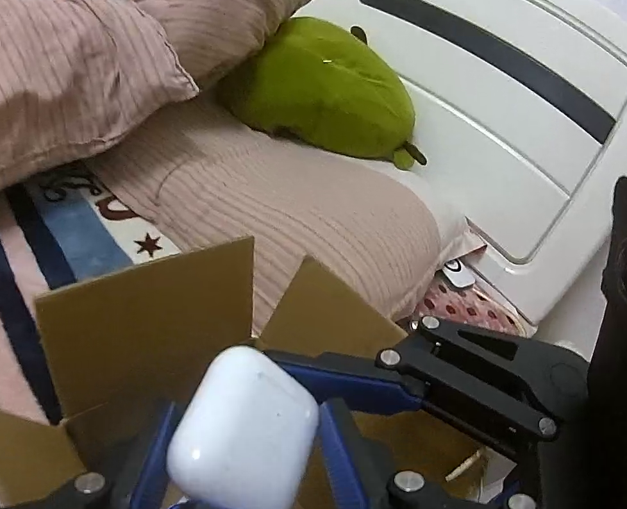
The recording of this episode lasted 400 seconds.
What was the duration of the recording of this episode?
The recording lasted 400 seconds.
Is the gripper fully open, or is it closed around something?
Closed around an object.
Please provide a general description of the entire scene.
A black and blue gripper holds a glossy white case above an open cardboard box. Behind the box is a bed with pinkish striped pillows, a green plush toy and a white headboard with a dark stripe.
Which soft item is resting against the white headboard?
The green plush toy.
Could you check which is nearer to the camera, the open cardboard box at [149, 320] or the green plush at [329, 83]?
open cardboard box
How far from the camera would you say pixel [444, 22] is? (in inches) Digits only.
23.8
